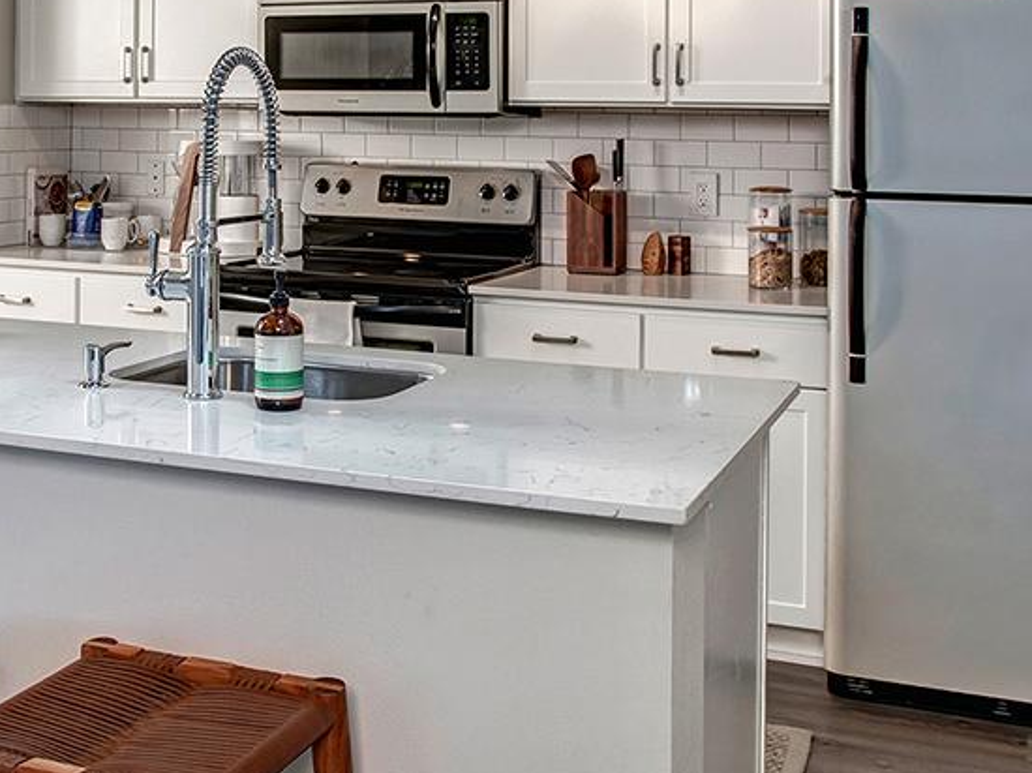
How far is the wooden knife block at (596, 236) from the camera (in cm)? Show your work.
Edge pixels: (597, 187), (597, 274)
Actual size ≈ 25.0 cm
Size in the image = 274 − 187 = 87 px
Focal length ≈ 1570 px
Distance from the camera = focal length × actual size ÷ size in the image = 1570 × 25.0 ÷ 87 = 451.1 cm
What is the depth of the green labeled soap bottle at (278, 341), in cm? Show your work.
Edge pixels: (279, 272), (278, 410)
Actual size ≈ 21.5 cm
Size in the image = √((279 − 278)² + (410 − 272)²) = 138 px
Distance from the camera = focal length × actual size ÷ size in the image = 1570 × 21.5 ÷ 138 = 244.6 cm
